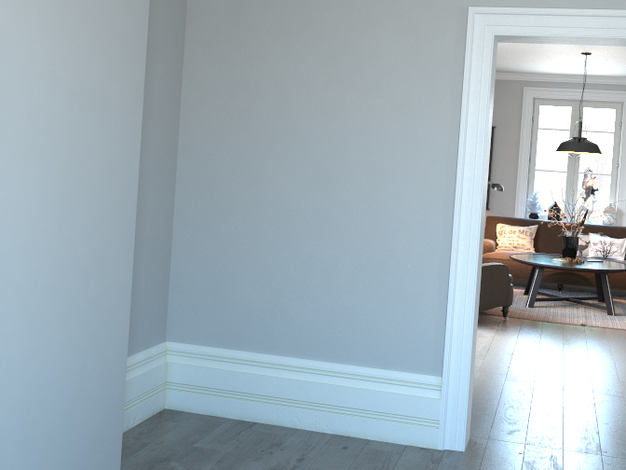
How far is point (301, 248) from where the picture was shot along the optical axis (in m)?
4.35

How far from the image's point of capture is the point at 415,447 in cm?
418

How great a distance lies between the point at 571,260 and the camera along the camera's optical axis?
8770 millimetres

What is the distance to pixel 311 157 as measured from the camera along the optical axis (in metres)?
4.30

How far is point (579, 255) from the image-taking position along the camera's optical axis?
32.9ft

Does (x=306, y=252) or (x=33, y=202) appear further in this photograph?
(x=306, y=252)

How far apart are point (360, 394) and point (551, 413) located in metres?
1.34

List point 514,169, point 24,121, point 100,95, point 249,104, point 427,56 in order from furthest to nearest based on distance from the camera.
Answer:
point 514,169
point 249,104
point 427,56
point 100,95
point 24,121

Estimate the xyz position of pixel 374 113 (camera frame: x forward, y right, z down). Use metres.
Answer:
(4.18, 0.31, -0.62)

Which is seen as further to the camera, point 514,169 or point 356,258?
point 514,169

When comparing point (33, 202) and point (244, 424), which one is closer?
point (33, 202)

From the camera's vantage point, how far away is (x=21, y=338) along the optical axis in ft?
9.61

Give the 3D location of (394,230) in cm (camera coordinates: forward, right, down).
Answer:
(419, 42, -2)

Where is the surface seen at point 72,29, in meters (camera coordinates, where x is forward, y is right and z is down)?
(3.01, -0.87, -0.75)

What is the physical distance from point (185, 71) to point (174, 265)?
1.06 meters

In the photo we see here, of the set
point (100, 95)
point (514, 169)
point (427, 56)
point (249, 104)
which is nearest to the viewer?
point (100, 95)

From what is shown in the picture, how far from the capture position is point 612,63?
9297mm

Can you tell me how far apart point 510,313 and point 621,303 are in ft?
6.19

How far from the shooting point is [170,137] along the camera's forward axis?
4.42m

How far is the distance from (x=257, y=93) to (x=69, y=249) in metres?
1.58

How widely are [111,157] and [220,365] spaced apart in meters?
1.56

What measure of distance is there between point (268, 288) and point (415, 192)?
936 mm

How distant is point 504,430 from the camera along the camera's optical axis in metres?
4.52
